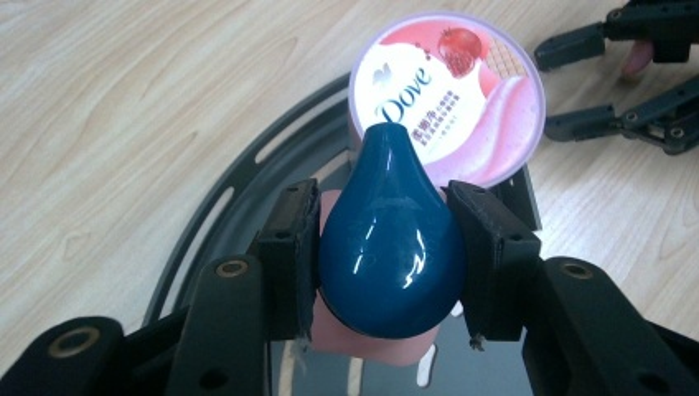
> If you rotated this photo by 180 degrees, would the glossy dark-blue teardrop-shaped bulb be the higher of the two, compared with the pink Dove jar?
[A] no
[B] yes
[B] yes
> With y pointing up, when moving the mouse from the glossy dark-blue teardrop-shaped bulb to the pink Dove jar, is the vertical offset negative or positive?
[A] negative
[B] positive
[B] positive
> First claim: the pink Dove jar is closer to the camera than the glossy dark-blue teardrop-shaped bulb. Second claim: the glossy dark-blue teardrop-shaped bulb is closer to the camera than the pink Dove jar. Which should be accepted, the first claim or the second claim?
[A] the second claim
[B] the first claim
[A] the second claim
